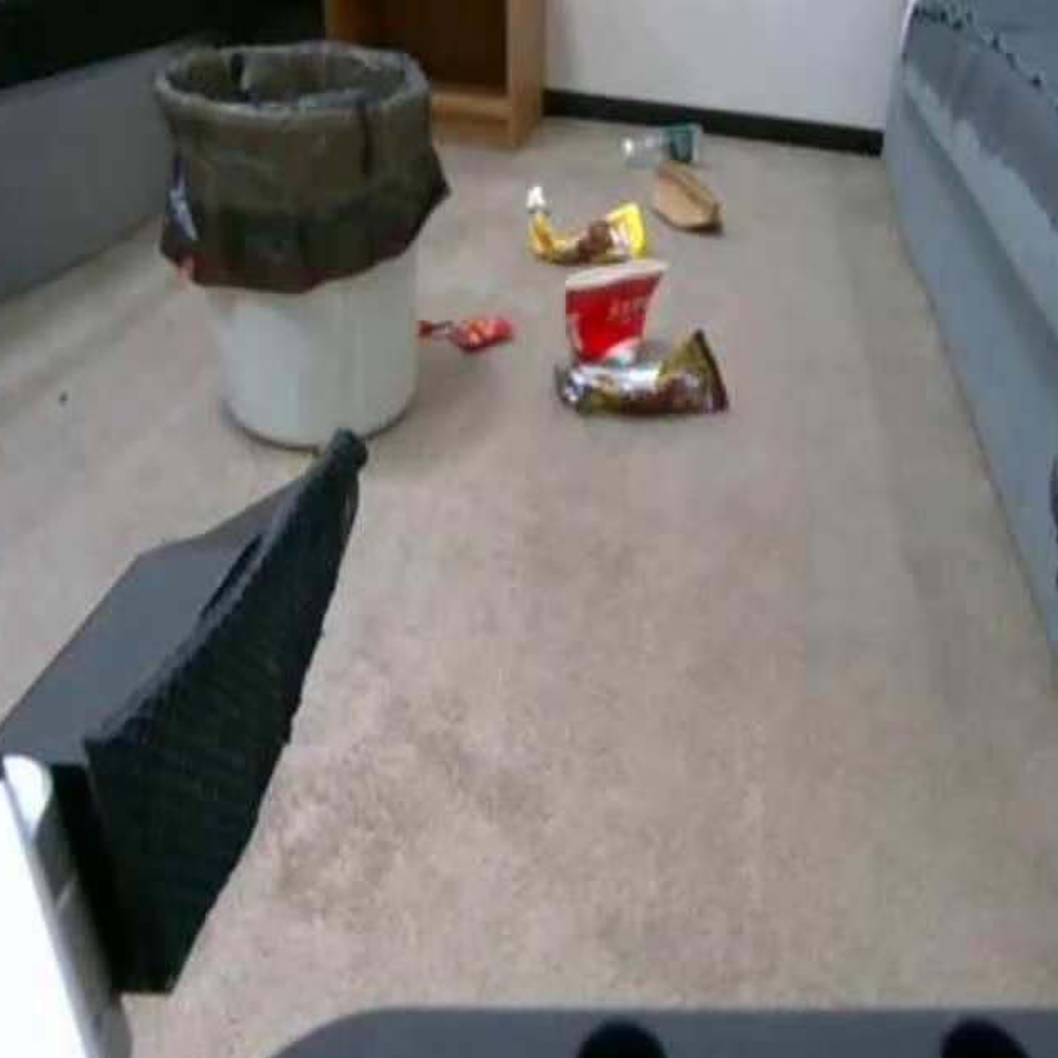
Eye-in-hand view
Prompt: distance from camera to the trash can?
Response: Roughly 72.3cm from the viewpoint.

Prompt: For a two-finger grasp, how wide is the trash can?
Response: 24.5cm, roughly.

